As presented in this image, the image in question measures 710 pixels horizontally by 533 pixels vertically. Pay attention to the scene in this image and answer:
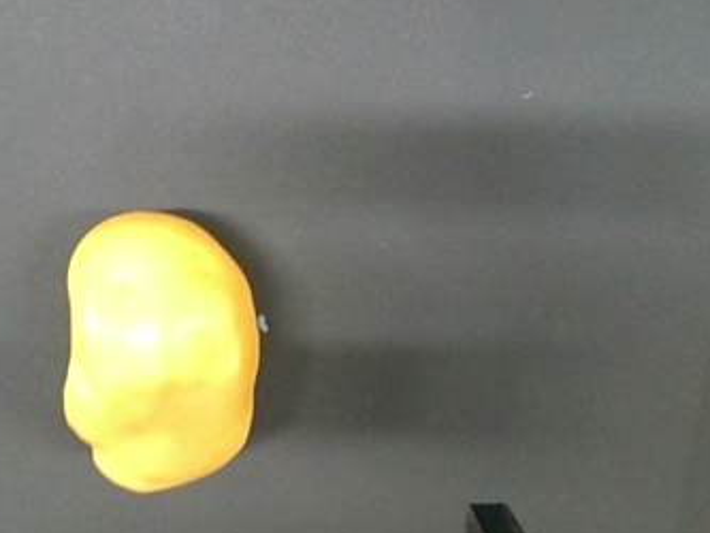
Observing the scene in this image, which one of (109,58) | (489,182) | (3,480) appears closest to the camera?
(109,58)

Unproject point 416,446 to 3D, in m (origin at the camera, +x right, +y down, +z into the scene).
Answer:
(0.022, 0.067, 0.313)

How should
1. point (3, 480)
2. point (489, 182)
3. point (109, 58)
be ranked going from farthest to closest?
point (3, 480)
point (489, 182)
point (109, 58)

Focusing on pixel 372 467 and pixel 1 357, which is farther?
pixel 372 467

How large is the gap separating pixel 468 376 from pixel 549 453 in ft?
0.147

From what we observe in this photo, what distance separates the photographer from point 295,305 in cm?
29.3

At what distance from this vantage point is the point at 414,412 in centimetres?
30.9

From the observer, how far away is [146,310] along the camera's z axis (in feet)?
0.791

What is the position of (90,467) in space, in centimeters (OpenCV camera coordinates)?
(-10.1, 7.7, 30.8)

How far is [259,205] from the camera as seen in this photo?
28.1 cm

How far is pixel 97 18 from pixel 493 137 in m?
0.136

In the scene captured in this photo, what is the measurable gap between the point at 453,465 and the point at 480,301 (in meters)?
0.066

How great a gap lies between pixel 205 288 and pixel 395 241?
0.074 metres

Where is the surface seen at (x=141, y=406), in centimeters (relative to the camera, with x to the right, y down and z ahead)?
(-6.5, 4.2, 24.7)

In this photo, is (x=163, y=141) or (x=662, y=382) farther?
(x=662, y=382)

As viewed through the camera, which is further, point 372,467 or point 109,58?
point 372,467

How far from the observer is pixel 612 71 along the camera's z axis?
0.276 m

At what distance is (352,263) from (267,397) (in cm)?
6.0

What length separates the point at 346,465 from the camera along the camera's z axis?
314mm

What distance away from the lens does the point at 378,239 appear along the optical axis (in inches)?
11.33

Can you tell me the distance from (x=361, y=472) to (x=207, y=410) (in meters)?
0.085

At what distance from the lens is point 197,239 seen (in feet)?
0.821

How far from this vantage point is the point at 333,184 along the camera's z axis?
281mm
